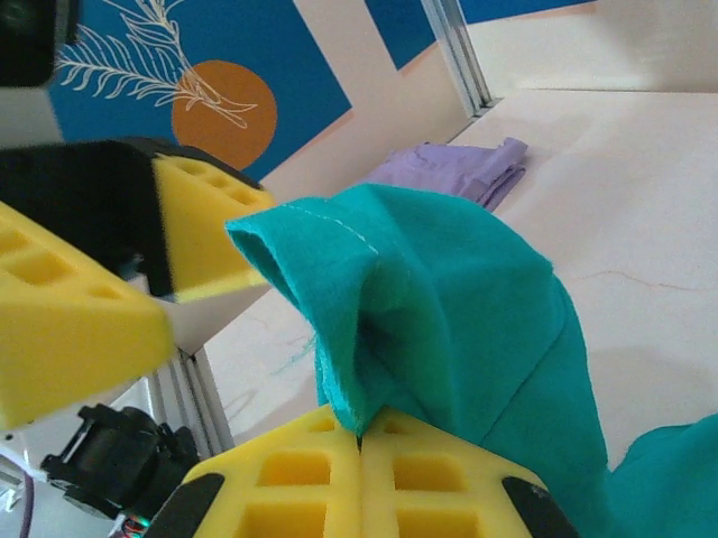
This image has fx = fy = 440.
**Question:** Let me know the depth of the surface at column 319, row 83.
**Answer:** 28.1in from the camera.

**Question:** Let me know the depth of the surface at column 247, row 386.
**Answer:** 22.4in from the camera.

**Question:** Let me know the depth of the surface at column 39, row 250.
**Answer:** 3.9in from the camera.

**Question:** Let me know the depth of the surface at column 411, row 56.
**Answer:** 30.7in from the camera.

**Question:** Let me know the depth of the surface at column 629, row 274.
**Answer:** 16.0in from the camera.

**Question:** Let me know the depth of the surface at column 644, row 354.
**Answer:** 13.7in from the camera.

